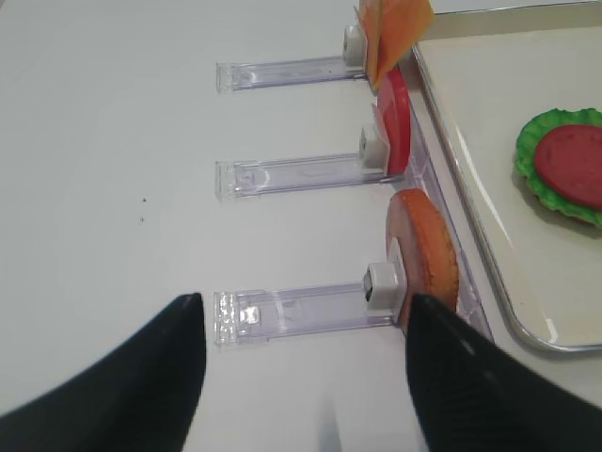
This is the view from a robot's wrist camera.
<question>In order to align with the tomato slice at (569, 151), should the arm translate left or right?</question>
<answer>right</answer>
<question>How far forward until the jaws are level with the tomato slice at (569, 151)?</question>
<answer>26 centimetres</answer>
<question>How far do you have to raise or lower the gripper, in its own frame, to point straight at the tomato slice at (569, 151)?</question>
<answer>3 centimetres down</answer>
